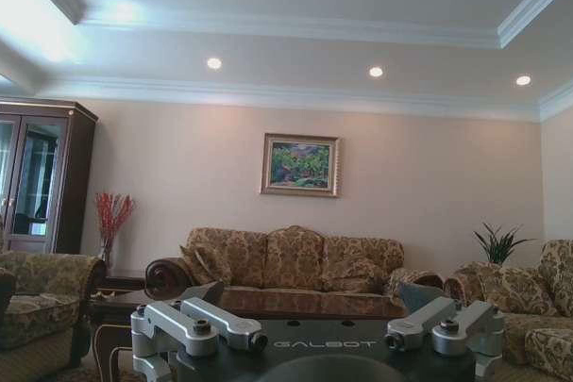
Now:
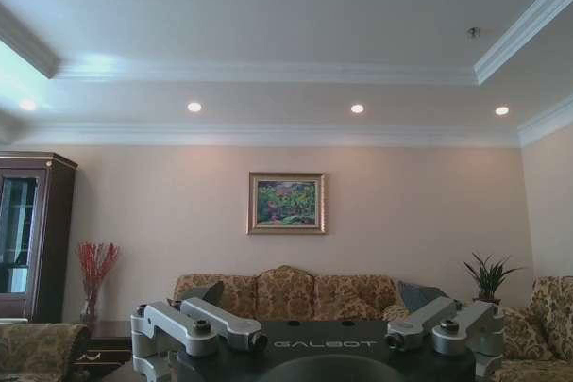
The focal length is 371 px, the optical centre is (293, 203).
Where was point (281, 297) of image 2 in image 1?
[290, 254]
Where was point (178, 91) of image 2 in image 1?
[199, 43]
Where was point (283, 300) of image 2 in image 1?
[292, 257]
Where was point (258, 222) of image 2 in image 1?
[271, 182]
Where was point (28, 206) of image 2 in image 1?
[50, 153]
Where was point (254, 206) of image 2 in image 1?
[268, 166]
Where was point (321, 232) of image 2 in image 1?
[333, 195]
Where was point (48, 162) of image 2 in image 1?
[70, 111]
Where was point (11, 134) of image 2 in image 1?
[35, 84]
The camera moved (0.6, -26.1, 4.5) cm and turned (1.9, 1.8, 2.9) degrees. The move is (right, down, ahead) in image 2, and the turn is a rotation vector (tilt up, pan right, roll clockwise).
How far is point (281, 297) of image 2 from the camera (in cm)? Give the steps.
Same point in image 1: (290, 254)
Lens distortion: small
With the camera's turn undone = (290, 254) rotated by (-1.9, -1.8, -2.9) degrees = (281, 267)
Disparity in y = 267 − 297 = -30 px
Pixels from centre = 267 − 203 = 64 px
Depth = (focal length × move down − pixels from centre × move ahead) / disparity = (371 × (-26.1) − 64 × 4.5) / (-30) = (-9683.1 − 288) / (-30) = -9971.1 / (-30) = 332.4 cm
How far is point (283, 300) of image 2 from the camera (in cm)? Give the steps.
Same point in image 1: (292, 257)
Lens distortion: small
With the camera's turn undone = (292, 257) rotated by (-1.9, -1.8, -2.9) degrees = (283, 270)
Disparity in y = 270 − 300 = -30 px
Pixels from centre = 270 − 203 = 67 px
Depth = (focal length × move down − pixels from centre × move ahead) / disparity = (371 × (-26.1) − 67 × 4.5) / (-30) = (-9683.1 − 301.5) / (-30) = -9984.6 / (-30) = 332.8 cm
